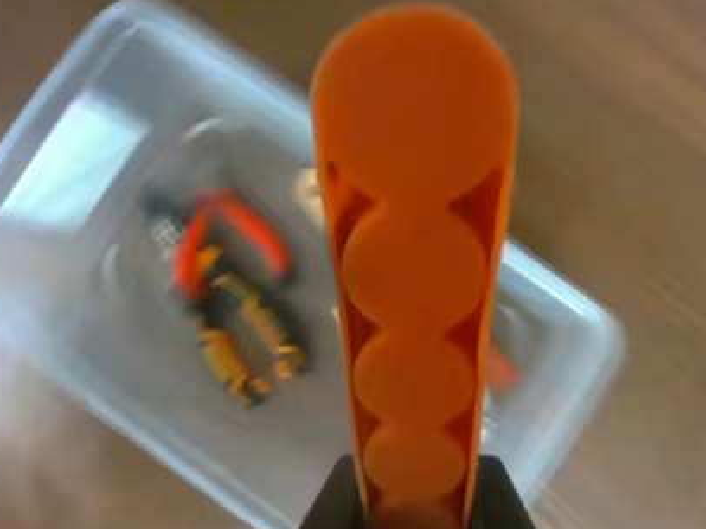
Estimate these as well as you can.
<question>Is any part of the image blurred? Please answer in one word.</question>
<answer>Yes</answer>
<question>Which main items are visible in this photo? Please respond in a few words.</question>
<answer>Orange tapered object, clear plastic bin, two pairs of pliers</answer>
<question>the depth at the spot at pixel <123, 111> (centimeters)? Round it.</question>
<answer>35 cm</answer>
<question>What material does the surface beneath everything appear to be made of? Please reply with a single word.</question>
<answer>Wood</answer>
